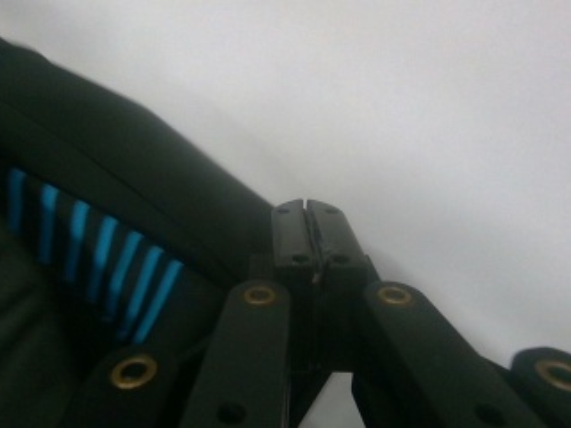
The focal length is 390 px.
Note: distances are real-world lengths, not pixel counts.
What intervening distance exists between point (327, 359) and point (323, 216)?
3.4 cm

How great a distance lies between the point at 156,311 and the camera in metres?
0.10

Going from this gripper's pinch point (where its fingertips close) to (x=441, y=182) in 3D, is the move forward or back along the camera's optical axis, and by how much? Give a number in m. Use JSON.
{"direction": "forward", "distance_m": 0.027}

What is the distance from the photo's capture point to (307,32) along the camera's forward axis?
0.17m

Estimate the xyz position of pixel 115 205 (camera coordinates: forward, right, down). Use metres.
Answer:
(0.104, -0.047, -0.002)

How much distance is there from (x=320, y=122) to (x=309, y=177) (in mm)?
25

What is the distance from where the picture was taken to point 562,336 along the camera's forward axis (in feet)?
0.39

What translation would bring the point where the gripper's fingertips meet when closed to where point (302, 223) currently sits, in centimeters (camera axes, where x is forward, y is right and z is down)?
(-1.7, 0.1, -0.4)

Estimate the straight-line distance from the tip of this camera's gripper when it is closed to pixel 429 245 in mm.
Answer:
47

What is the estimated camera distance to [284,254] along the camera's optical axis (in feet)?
0.27

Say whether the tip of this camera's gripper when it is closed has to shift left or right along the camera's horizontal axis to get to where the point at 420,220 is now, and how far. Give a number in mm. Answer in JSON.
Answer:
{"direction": "right", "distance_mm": 42}

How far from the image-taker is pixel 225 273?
98 millimetres

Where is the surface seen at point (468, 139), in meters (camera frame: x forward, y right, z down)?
(0.147, 0.068, -0.028)

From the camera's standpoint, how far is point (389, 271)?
0.13 metres

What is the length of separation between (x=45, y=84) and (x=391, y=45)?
140 mm

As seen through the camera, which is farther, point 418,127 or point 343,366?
point 418,127

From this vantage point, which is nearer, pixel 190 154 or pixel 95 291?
pixel 95 291

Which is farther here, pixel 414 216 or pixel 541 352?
pixel 414 216

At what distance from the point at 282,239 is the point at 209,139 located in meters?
0.08

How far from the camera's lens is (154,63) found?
16.8 centimetres

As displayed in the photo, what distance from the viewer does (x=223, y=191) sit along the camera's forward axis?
0.12 meters

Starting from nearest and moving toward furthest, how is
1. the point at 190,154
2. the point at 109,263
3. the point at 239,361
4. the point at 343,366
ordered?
the point at 239,361 → the point at 343,366 → the point at 109,263 → the point at 190,154

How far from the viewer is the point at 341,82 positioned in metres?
0.16

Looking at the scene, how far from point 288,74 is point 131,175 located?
0.08m

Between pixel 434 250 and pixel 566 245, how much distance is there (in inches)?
1.69

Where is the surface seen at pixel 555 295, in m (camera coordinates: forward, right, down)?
(0.123, 0.083, 0.025)

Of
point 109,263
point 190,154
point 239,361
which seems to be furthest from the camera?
point 190,154
